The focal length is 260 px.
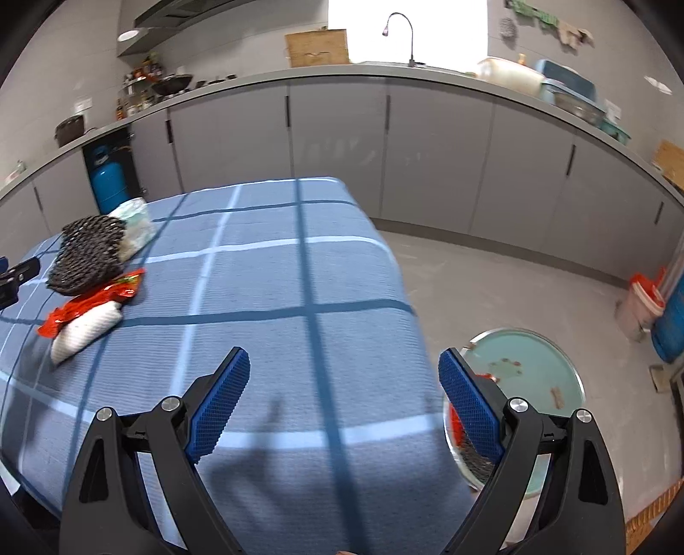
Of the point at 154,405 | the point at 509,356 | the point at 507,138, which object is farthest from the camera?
the point at 507,138

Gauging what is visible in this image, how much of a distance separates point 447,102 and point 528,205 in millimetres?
572

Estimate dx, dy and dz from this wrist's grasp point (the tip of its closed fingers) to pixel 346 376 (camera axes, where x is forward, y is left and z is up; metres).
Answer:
(0.035, -0.001, -0.026)

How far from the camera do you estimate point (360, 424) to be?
0.138 m

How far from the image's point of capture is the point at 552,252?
1.018m

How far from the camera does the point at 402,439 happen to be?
0.129 meters

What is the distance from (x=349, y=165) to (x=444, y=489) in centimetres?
115.6

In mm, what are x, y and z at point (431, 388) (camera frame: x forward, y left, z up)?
(159, -59, -72)

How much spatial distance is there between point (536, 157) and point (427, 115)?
49.8 centimetres

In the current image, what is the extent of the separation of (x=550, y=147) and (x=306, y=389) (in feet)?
4.024

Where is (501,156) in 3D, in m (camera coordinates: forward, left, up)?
(0.847, -0.649, 0.510)

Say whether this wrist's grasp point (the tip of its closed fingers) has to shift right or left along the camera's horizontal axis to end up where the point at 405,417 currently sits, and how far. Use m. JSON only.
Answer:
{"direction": "right", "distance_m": 0.036}

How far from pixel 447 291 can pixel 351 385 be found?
89.2 centimetres

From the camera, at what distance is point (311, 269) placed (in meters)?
0.251

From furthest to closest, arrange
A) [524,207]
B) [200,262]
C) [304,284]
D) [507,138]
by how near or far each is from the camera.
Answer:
[524,207]
[507,138]
[200,262]
[304,284]

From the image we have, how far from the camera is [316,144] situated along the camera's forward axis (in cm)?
105.1

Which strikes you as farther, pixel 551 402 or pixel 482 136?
pixel 482 136

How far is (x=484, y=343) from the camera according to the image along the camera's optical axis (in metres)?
0.291

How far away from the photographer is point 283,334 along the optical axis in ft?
0.630

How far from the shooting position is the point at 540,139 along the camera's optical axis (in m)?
0.732

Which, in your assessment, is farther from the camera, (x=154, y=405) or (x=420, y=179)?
(x=420, y=179)

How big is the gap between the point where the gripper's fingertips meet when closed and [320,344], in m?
0.059

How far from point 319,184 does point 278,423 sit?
1.257 feet

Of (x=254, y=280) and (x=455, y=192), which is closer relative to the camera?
(x=254, y=280)

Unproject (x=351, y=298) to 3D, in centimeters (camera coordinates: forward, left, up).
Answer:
(22.2, -0.8, -1.5)

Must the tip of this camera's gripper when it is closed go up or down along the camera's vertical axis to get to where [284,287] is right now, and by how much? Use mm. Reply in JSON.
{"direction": "up", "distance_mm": 30}

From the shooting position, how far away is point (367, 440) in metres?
0.130
